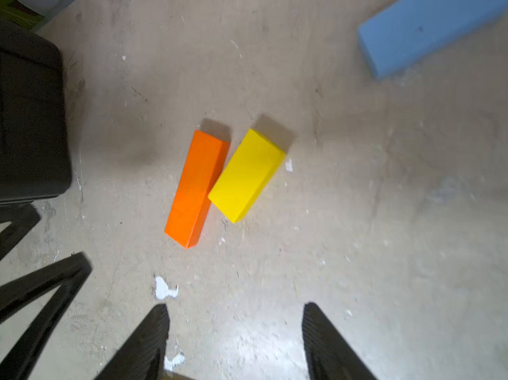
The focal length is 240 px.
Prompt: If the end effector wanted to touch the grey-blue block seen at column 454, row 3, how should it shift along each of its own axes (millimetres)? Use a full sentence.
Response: Using the gripper's own axes, the move from the fingertips to the grey-blue block seen at column 454, row 3 is 109 millimetres right, 110 millimetres up and 80 millimetres forward.

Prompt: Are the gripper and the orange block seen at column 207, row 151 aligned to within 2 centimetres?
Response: no

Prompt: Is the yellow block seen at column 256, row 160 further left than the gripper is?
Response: no

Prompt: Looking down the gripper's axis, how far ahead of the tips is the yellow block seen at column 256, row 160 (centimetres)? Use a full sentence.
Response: For the fingertips to be even with the yellow block seen at column 256, row 160, the arm must advance 9.3 centimetres.

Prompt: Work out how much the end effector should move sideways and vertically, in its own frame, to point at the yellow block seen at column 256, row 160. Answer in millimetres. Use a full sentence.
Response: To line the gripper up with the yellow block seen at column 256, row 160 in its own frame, it should move 16 millimetres right and 27 millimetres up.

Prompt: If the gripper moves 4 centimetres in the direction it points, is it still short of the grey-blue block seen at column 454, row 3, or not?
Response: yes

